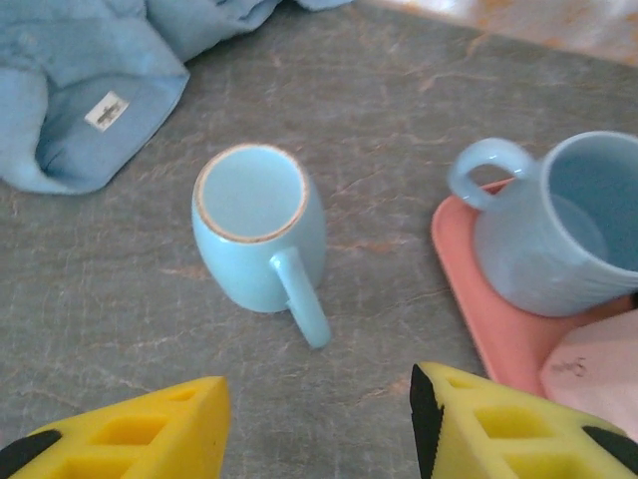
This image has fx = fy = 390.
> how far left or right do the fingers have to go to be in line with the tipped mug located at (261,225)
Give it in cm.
2.8 cm left
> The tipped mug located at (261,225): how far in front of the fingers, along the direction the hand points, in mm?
Approx. 104 mm
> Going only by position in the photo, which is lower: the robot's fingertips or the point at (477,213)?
The robot's fingertips
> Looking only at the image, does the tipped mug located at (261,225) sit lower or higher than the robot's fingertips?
Higher
